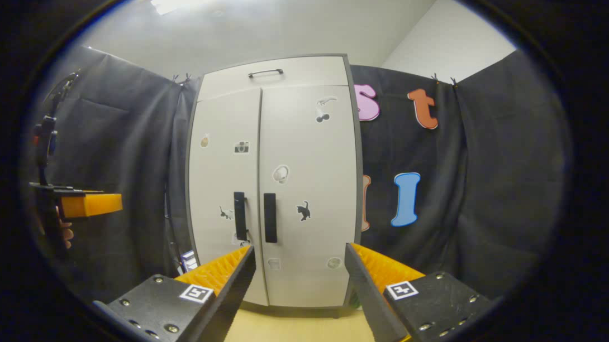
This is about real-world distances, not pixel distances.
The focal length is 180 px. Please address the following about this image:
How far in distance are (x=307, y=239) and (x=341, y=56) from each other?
68.7 centimetres

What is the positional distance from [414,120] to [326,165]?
718mm

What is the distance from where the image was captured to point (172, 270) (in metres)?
0.660

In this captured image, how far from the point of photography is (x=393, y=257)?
819mm

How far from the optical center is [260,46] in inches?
61.86

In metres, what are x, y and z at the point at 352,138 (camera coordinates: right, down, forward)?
(0.132, -0.103, 0.472)

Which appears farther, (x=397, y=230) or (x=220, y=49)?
(x=220, y=49)

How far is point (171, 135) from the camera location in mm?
784

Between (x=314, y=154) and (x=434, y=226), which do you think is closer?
(x=314, y=154)

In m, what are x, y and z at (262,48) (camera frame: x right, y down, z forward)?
(-0.486, -1.670, 1.628)

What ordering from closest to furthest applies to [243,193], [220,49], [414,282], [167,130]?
[414,282] < [243,193] < [167,130] < [220,49]

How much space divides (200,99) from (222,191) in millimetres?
377

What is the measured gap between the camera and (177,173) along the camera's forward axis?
78.2 centimetres

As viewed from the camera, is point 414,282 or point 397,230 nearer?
point 414,282

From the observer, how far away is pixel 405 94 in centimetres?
82.5

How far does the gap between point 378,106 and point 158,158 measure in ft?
3.915

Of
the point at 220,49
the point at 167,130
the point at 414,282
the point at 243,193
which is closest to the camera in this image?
the point at 414,282

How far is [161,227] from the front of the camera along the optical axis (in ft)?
2.225

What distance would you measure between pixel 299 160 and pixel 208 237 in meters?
0.394

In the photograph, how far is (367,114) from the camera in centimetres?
82.8

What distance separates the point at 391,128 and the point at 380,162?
8.42 inches

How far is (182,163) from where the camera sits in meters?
0.790

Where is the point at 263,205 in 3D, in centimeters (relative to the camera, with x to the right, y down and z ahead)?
(-11.1, 10.6, 46.6)
